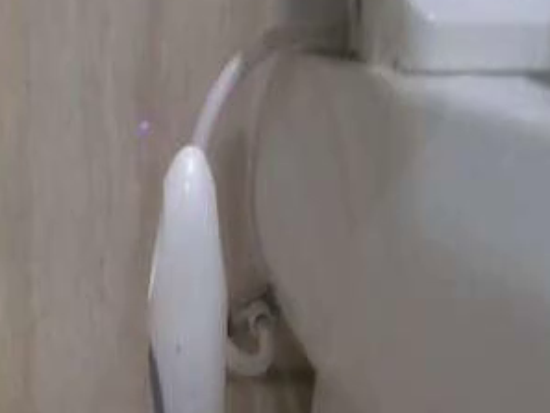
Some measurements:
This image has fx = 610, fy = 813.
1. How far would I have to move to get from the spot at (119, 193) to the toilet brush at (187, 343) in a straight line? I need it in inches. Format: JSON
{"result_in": 22.7}
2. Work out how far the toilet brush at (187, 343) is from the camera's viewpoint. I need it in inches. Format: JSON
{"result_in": 6.1}
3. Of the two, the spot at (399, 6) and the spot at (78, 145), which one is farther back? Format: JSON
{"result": "spot at (78, 145)"}
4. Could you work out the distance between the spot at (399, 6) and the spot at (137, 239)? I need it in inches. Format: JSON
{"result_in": 17.6}
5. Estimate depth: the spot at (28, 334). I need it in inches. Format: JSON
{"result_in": 27.1}
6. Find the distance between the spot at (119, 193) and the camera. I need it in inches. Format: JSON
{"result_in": 27.8}
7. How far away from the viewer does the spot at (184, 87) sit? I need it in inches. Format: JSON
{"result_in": 27.8}
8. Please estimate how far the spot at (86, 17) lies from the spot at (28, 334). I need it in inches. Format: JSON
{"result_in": 11.4}
